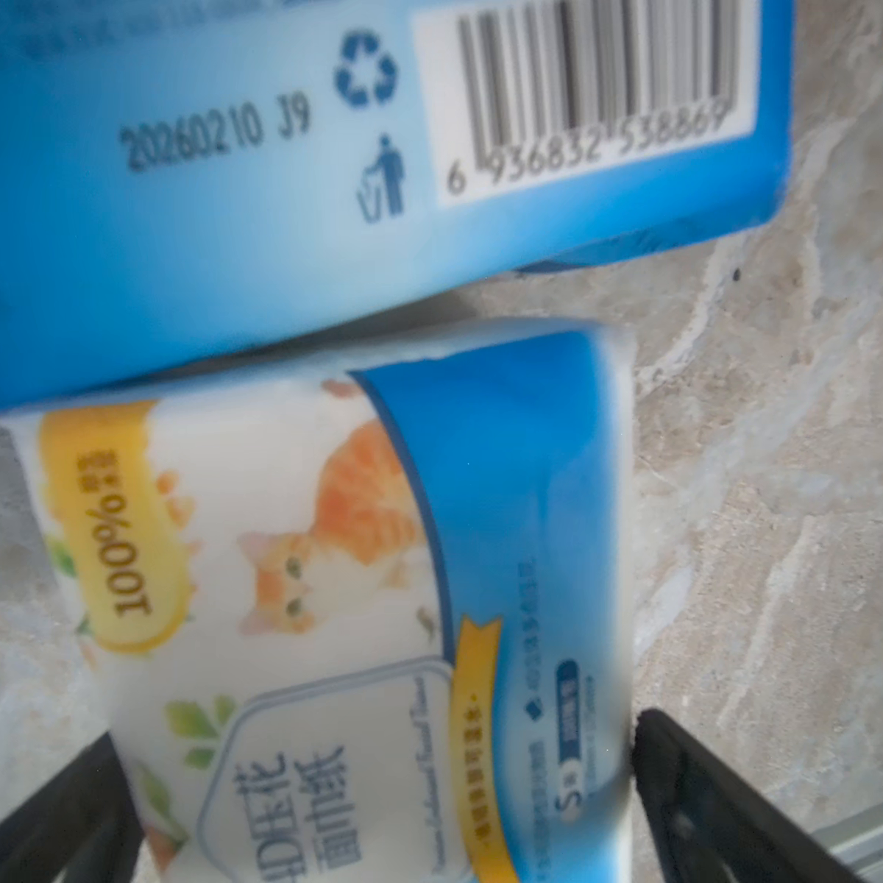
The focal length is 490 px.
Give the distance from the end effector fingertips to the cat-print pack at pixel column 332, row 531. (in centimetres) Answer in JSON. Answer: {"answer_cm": 4.8}
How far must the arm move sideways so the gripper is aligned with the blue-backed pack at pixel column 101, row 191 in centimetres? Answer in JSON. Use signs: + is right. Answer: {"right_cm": -3.6}
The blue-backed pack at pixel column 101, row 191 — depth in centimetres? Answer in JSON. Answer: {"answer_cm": 6.0}
